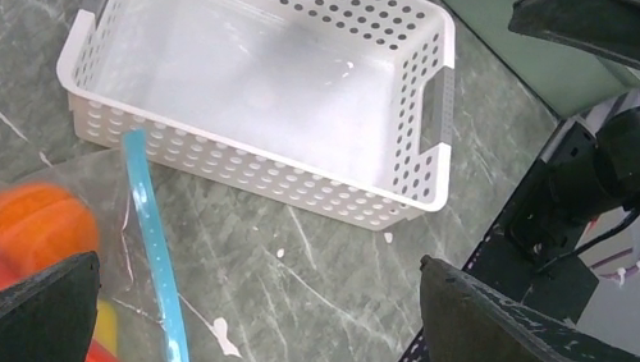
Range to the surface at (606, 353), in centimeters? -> 8.6 cm.
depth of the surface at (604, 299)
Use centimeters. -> 58.3 cm.
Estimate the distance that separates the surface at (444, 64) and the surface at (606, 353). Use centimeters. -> 43.2 cm.
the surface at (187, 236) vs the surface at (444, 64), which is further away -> The surface at (444, 64).
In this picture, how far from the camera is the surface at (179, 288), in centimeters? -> 40.6 cm.
